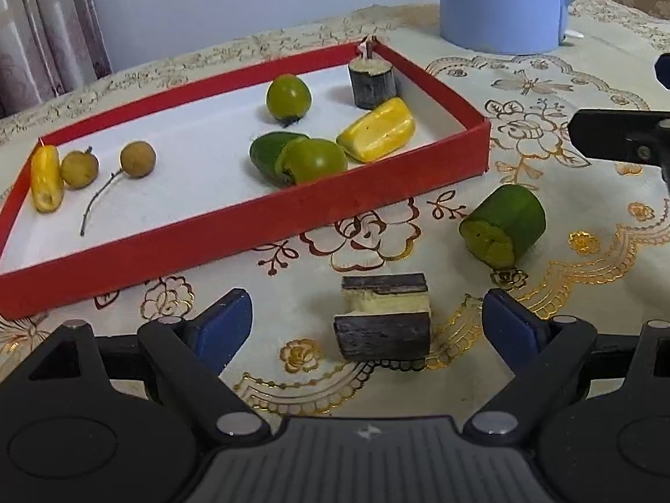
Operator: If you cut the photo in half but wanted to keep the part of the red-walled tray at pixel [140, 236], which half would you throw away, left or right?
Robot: right
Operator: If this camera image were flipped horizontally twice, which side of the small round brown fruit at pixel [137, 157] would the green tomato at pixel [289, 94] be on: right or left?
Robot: right
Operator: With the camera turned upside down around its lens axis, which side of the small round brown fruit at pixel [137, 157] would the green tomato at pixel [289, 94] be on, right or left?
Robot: left
